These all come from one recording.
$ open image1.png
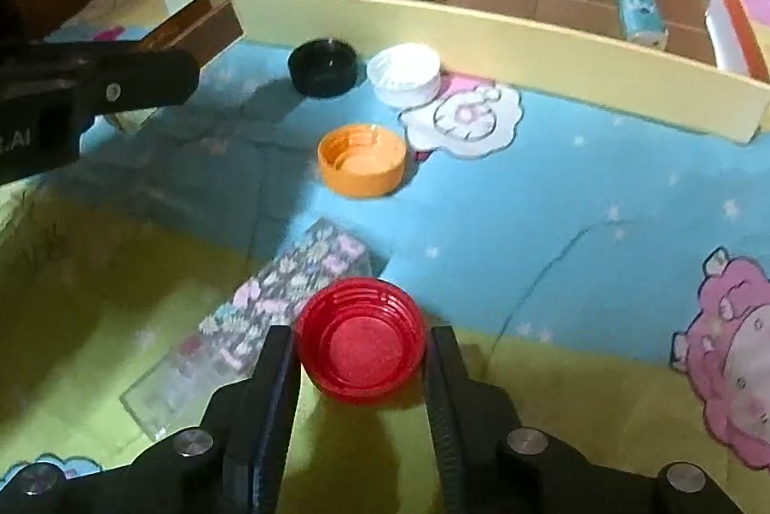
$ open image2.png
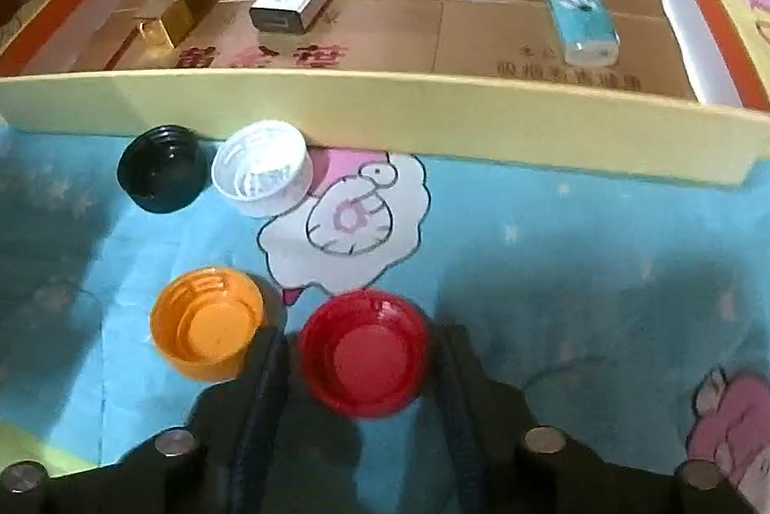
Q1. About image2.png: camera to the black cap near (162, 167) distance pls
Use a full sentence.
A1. From the look of it, the black cap near (162, 167) is 163 millimeters from the camera.

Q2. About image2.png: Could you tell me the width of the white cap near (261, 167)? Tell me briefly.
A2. The white cap near (261, 167) measures 31 millimeters across.

